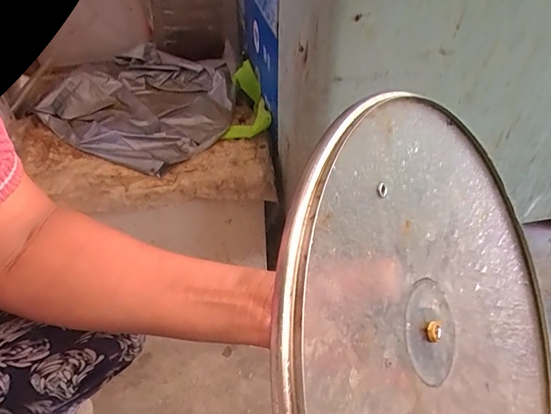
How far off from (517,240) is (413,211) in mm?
168

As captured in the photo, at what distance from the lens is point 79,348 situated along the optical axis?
32.9cm

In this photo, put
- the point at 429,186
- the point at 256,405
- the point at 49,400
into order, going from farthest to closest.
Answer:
the point at 256,405 > the point at 49,400 > the point at 429,186

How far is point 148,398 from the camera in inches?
23.63

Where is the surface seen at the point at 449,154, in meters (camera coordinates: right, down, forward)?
(0.146, -0.044, 0.335)

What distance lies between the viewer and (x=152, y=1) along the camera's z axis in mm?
695

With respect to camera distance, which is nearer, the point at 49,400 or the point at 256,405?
the point at 49,400

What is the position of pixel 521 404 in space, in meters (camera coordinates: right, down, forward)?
(0.205, 0.164, 0.331)

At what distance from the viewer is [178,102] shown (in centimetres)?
66.7

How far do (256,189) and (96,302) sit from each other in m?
0.285

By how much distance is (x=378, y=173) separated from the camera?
251mm

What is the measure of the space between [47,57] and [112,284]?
63.0 cm

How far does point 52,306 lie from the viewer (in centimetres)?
28.9

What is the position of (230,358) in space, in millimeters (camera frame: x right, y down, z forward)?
(-73, 246, 649)

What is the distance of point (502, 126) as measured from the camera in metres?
0.466

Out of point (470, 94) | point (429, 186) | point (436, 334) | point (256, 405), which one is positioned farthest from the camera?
point (256, 405)

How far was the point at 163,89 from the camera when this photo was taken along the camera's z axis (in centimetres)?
69.7

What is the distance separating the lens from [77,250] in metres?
0.295

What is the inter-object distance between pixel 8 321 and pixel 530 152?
0.586 meters

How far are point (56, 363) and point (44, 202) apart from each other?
5.27 inches

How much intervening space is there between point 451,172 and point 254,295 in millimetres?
193

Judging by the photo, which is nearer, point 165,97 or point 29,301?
point 29,301
